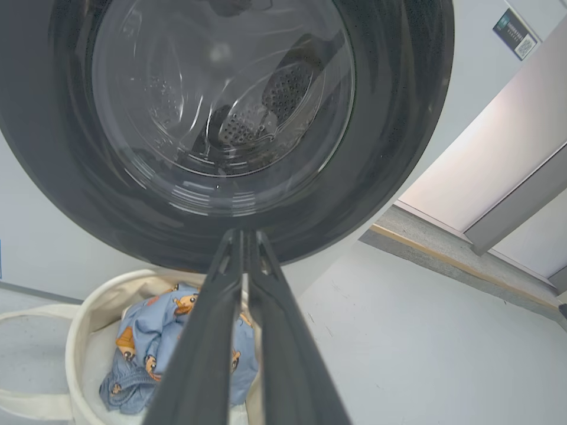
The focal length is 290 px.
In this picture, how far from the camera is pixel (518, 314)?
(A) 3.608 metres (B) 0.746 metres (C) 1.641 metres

C

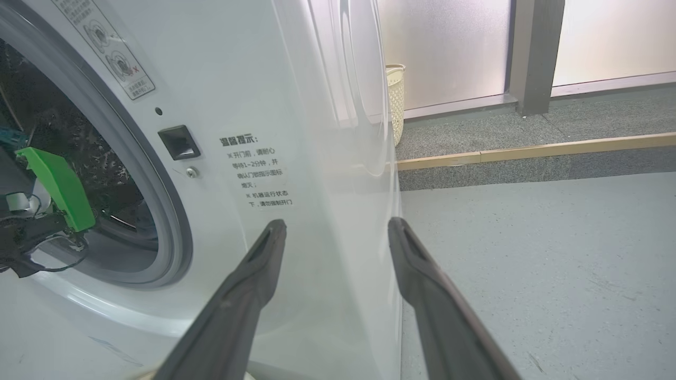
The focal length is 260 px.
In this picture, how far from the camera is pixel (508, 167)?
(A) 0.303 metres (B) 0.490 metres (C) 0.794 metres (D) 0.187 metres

C

